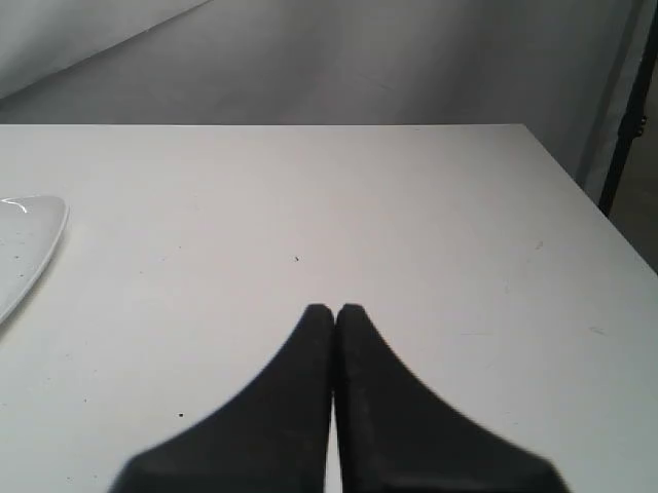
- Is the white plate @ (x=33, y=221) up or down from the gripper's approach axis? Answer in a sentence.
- Go down.
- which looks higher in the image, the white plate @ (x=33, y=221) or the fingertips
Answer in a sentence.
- In the image, the white plate @ (x=33, y=221) appears higher than the fingertips.
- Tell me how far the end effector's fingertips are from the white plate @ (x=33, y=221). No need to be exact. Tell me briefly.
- 44 cm, roughly.
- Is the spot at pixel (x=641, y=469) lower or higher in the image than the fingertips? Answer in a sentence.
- The spot at pixel (x=641, y=469) is lower in the image.
